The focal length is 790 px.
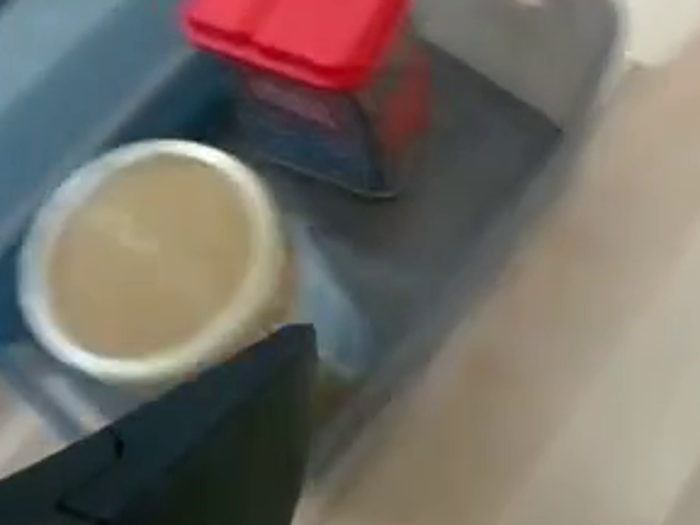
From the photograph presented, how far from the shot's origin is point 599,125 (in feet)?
0.985

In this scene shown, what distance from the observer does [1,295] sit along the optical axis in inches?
11.40

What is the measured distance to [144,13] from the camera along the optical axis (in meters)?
0.265

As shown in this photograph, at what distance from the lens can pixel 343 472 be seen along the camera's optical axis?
27.7 cm

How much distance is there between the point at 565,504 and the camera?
0.257m

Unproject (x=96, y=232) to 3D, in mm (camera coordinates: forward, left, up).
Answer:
(195, 58, 7)

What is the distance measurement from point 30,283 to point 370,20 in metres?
0.119

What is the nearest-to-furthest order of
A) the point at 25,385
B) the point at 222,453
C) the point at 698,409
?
the point at 222,453
the point at 698,409
the point at 25,385

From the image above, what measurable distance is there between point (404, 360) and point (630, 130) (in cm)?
12.7

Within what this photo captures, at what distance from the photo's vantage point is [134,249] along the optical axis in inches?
7.76

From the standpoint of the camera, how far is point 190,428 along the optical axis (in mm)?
79

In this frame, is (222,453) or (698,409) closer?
(222,453)

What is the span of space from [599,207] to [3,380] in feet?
0.757

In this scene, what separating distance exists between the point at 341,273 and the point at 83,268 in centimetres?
12.3

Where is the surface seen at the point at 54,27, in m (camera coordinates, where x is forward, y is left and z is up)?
(1.493, 0.522, 0.424)

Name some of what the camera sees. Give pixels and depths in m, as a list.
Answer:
- bin [494, 166]: 0.304 m
- tan-lidded jar [154, 253]: 0.197 m
- red-lidded container [300, 23]: 0.239 m

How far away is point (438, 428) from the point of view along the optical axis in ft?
0.902

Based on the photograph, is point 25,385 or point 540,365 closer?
point 540,365
